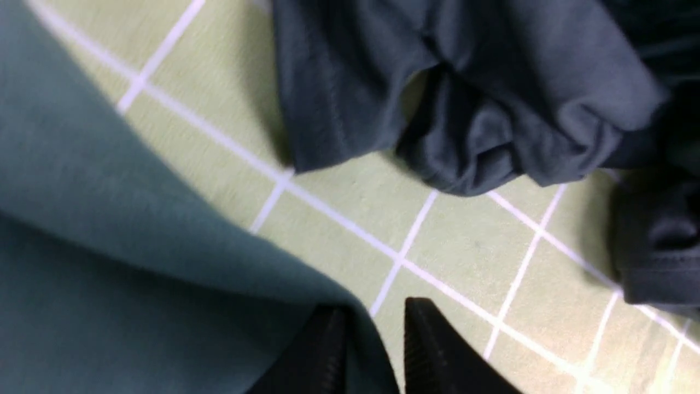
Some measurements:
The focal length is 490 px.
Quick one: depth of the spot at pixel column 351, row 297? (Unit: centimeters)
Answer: 11.3 centimetres
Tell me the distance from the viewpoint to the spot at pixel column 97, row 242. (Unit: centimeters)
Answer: 14.9 centimetres
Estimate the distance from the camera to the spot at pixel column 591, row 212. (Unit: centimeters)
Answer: 22.8 centimetres
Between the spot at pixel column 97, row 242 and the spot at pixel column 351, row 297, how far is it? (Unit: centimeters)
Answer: 8.5 centimetres
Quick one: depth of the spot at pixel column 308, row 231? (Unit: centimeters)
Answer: 17.3 centimetres
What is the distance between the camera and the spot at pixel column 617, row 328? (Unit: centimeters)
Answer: 23.2 centimetres
